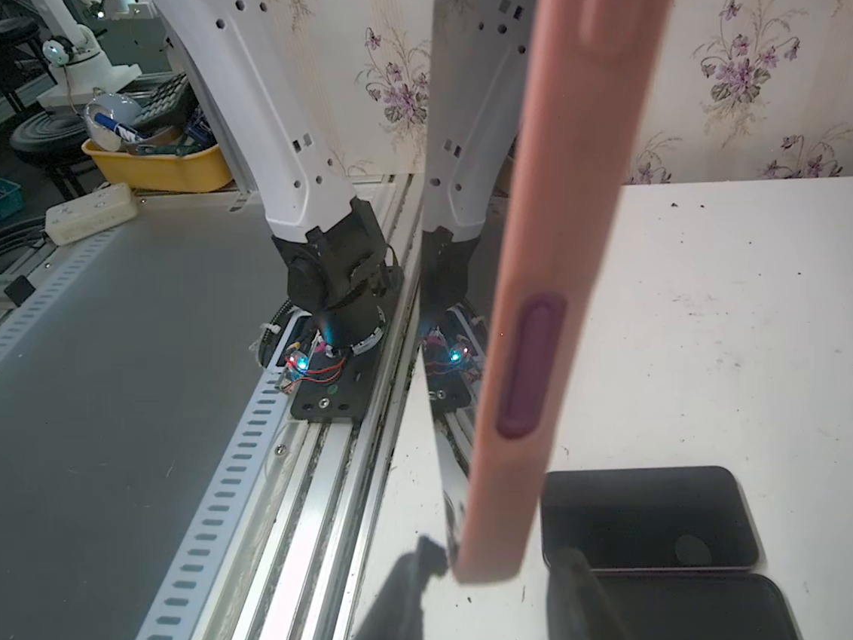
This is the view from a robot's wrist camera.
[request] Say the phone case near (710,628) is blown leftward. Does it drift toward the middle or the edge of the image?
[reply] the middle
[request] Suppose the bare dark-screened phone near (661,519) gets nudged to the right in the picture; would it end up more centred?
[reply] no
[request] Of the two upright gridlines in a rule-of-thirds overlay, which one, right or left, is more distant from the phone case near (710,628)?
[reply] left
